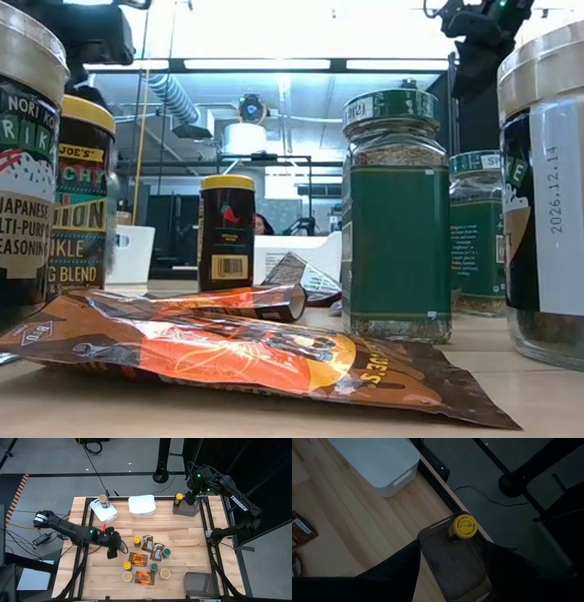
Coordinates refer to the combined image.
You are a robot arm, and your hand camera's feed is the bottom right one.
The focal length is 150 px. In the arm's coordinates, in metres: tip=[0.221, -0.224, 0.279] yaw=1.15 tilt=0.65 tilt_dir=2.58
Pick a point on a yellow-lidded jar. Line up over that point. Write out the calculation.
Yellow-lidded jar: at (463, 527)
Spot straight below the gripper: (431, 558)
Error right in the image ≈ 0.057 m
Error up in the image ≈ 0.058 m
Image right, in the arm's axes = (cos(yaw), sin(yaw)) = (cos(1.15), sin(1.15)) = (0.408, 0.913)
Image up, in the arm's axes = (-sin(yaw), cos(yaw)) = (-0.913, 0.408)
Move = error right × image right + error up × image up = 0.057 × (0.408, 0.913) + 0.058 × (-0.913, 0.408) = (-0.030, 0.076) m
Target = tip + move = (0.221, -0.224) + (-0.030, 0.076) = (0.191, -0.148) m
Distance to move = √((-0.030)² + 0.076²) = 0.082 m
Lined up already (within 0.02 m)? 0.082 ≥ 0.02, so no
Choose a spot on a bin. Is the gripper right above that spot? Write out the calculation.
Bin: at (451, 565)
Spot straight below the gripper: (431, 558)
Error right in the image ≈ 0.053 m
Error up in the image ≈ -0.019 m
Image right, in the arm's axes = (cos(yaw), sin(yaw)) = (cos(1.15), sin(1.15)) = (0.408, 0.913)
Image up, in the arm's axes = (-sin(yaw), cos(yaw)) = (-0.913, 0.408)
Move = error right × image right + error up × image up = 0.053 × (0.408, 0.913) + (-0.019) × (-0.913, 0.408) = (0.039, 0.041) m
Target = tip + move = (0.221, -0.224) + (0.039, 0.041) = (0.260, -0.183) m
Distance to move = √(0.039² + 0.041²) = 0.057 m
Lined up (within 0.02 m)? 0.057 ≥ 0.02, so no
